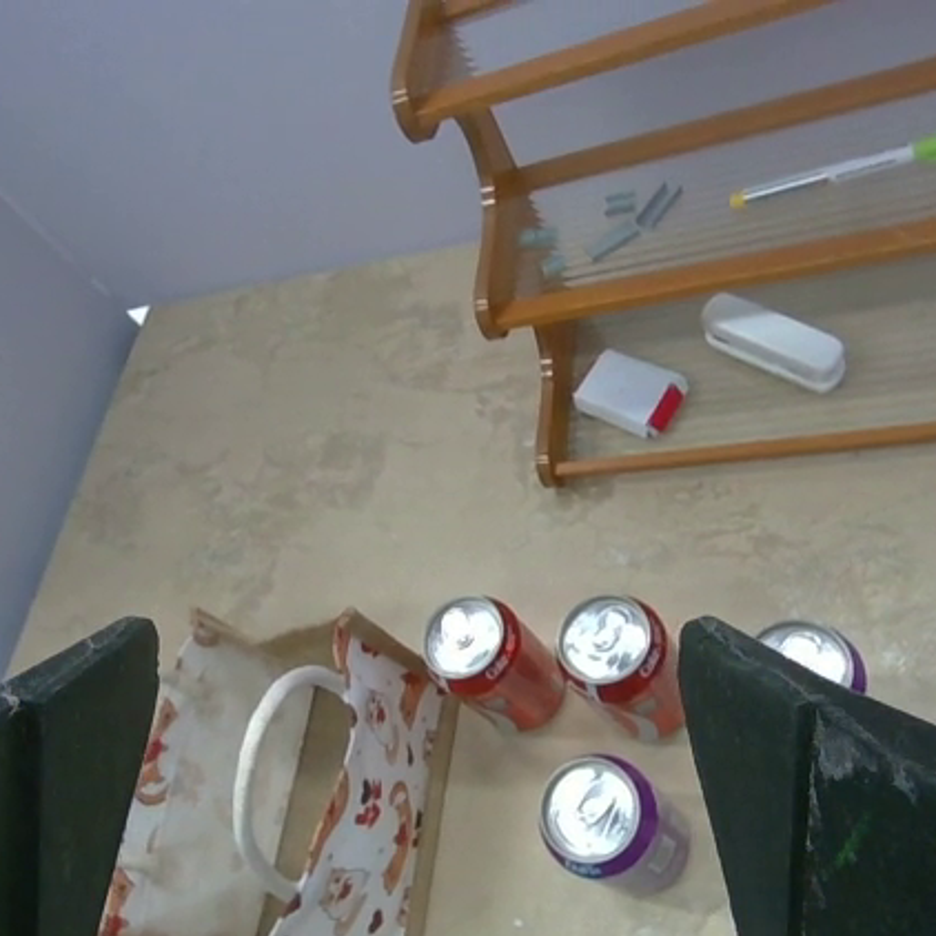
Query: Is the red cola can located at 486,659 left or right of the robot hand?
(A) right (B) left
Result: (A)
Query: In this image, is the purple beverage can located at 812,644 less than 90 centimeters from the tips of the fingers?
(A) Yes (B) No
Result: (A)
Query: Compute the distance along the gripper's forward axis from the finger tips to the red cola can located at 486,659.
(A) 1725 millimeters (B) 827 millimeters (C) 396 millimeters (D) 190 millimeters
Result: (D)
